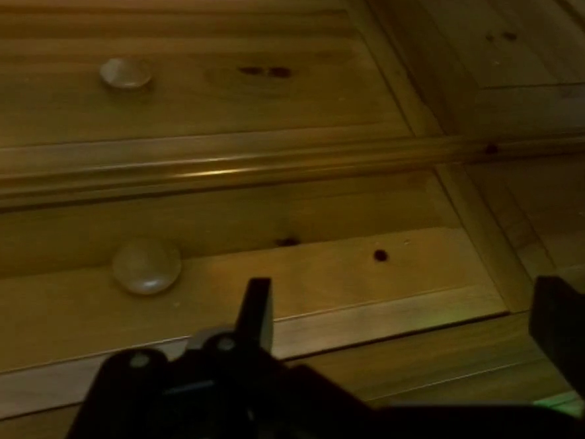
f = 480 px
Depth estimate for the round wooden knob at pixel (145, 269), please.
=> 32.6 cm
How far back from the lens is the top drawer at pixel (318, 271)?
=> 36.4 cm
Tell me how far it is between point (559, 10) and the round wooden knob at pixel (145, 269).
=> 70.4 cm
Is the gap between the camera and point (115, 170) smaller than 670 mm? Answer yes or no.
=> yes
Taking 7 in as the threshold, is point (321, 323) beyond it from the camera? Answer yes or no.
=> yes
